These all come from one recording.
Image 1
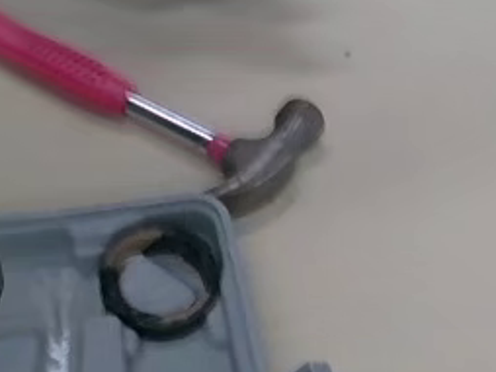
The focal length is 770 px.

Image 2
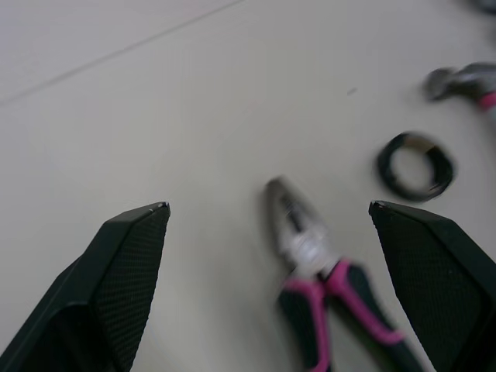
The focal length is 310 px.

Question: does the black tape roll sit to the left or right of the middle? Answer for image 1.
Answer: left

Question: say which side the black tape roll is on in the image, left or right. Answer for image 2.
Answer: right

